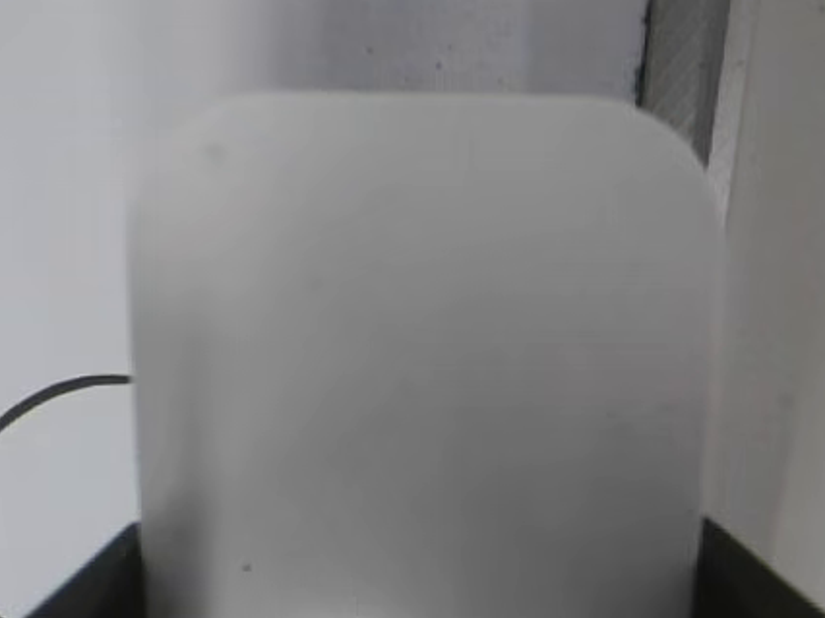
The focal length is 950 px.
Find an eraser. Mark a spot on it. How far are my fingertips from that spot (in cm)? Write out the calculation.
Where the fingertips would meet: pixel (415, 581), depth ≈ 12.1 cm
Eraser: pixel (421, 398), depth ≈ 10.1 cm
Forward = object depth - fingertip depth = 10.1 - 12.1 = -2.0 cm
Right of the fingertips ≈ 0.1 cm
Down from the fingertips ≈ -2.4 cm
Total distance = √(forward² + right² + down²) = √((-2.0)² + 0.1² + (-2.4)²) = 3.1 cm
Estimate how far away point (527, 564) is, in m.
0.104
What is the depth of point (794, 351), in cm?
19.1
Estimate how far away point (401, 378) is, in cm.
10.0
